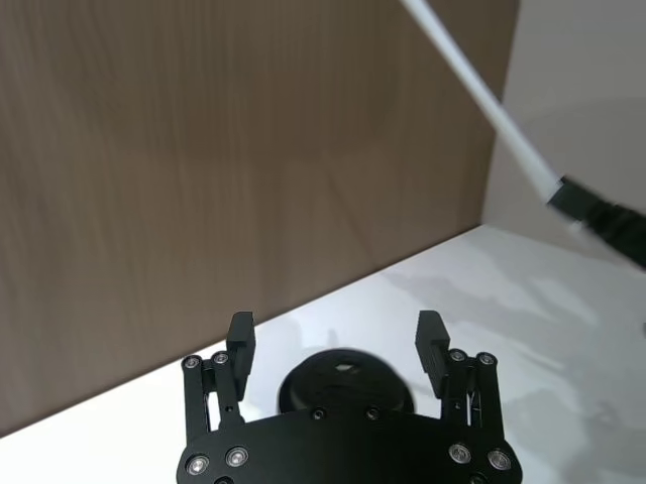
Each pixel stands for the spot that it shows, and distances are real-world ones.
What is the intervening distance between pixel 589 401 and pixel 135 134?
45.5 cm

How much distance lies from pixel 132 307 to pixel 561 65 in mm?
666

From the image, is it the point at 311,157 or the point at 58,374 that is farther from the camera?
the point at 311,157

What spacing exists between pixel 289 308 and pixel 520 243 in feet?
1.346

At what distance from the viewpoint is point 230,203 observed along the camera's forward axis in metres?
0.396

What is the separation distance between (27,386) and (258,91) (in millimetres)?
328

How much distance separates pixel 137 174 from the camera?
33.1 centimetres

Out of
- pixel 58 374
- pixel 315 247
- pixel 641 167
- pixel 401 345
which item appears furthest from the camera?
pixel 641 167

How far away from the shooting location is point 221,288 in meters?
0.426

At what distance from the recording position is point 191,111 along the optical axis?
13.39 inches

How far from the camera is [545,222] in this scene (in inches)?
25.95

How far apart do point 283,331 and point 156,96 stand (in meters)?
0.269

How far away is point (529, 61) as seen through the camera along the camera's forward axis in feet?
2.026

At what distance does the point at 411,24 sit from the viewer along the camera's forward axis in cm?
45.7

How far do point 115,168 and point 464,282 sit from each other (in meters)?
0.439

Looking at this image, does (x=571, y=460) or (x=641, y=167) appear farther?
(x=641, y=167)

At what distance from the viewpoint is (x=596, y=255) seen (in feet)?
2.015

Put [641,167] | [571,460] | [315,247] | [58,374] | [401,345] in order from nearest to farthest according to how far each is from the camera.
[571,460] < [58,374] < [401,345] < [315,247] < [641,167]

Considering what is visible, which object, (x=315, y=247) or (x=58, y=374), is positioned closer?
(x=58, y=374)

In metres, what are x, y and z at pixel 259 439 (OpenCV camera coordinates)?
(-0.018, 0.057, 0.115)

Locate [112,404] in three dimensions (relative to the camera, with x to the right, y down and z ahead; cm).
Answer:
(-19.0, 14.7, 35.8)

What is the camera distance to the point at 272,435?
0.382ft

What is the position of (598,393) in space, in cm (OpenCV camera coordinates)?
(25.3, 13.8, 36.1)
